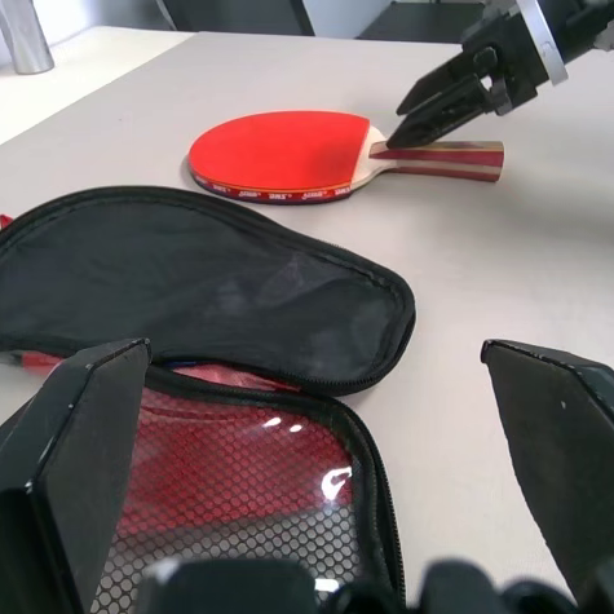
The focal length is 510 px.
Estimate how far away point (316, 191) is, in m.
0.37
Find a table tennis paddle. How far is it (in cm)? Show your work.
Position in the image: (295, 158)
Endpoints: (189, 157), (503, 157)
Span in pixels = 503 - 189 = 314 px
Actual span ≈ 24.5 cm
Depth = focal length * actual span / span in pixels = 510 * 24.5 / 314 = 39.8 cm
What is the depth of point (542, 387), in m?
0.08
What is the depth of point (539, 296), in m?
0.29
